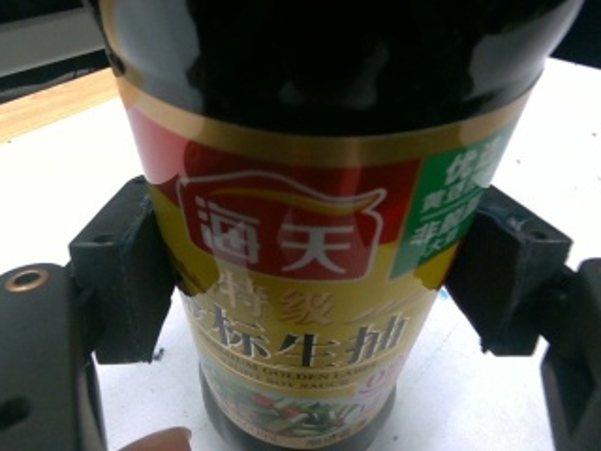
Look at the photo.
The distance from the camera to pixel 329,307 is 74 millimeters.
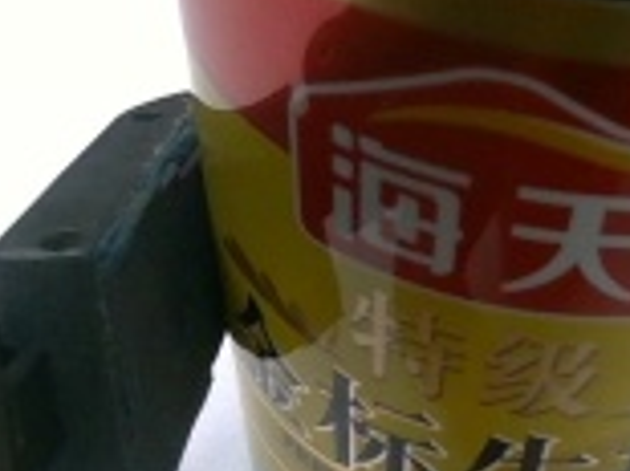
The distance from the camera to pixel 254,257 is 80 millimeters.
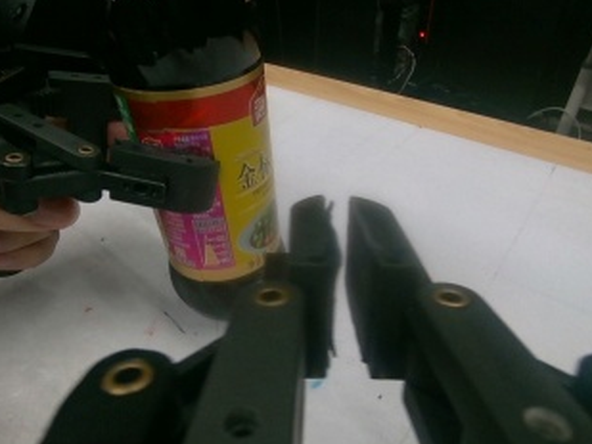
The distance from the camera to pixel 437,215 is 295 millimeters.
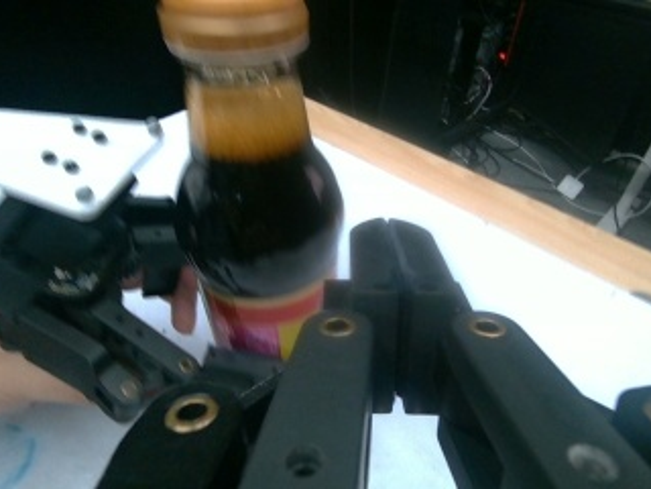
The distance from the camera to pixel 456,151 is 1814 millimeters.
